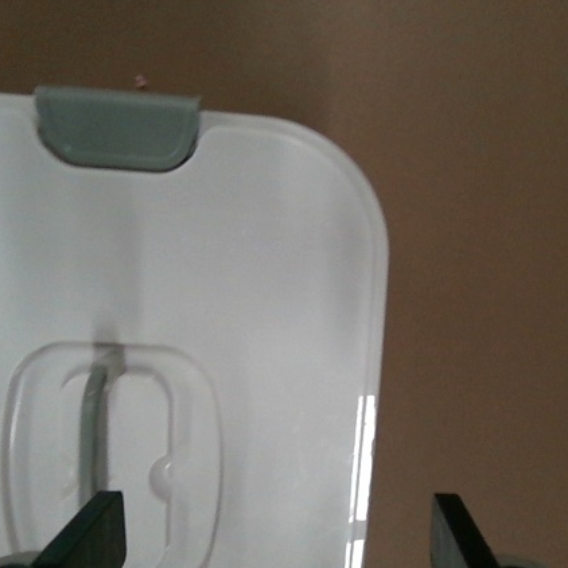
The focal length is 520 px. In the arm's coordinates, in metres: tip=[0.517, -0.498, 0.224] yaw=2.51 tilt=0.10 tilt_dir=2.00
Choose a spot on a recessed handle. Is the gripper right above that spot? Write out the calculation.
Recessed handle: at (98, 413)
Spot straight below the gripper: (274, 437)
Gap right in the picture ≈ -0.076 m
Gap up in the picture ≈ 0.016 m
Picture right, in the arm's axes = (cos(yaw), sin(yaw)) = (cos(2.51), sin(2.51)) = (-0.807, 0.590)
Picture up, in the arm's axes = (-sin(yaw), cos(yaw)) = (-0.590, -0.807)
Move = gap right × picture right + gap up × picture up = -0.076 × (-0.807, 0.590) + 0.016 × (-0.590, -0.807) = (0.052, -0.058) m
Goal = tip + move = (0.517, -0.498) + (0.052, -0.058) = (0.569, -0.556) m
Distance to move = √(0.052² + (-0.058)²) = 0.078 m
Lined up (within 0.02 m)? 0.078 ≥ 0.02, so no
